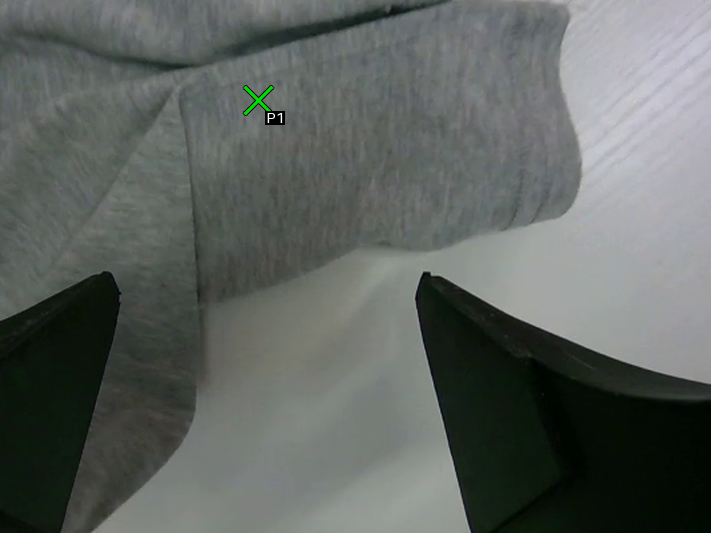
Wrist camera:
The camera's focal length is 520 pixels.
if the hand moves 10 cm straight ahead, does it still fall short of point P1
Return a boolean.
False
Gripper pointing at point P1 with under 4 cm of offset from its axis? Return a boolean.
True
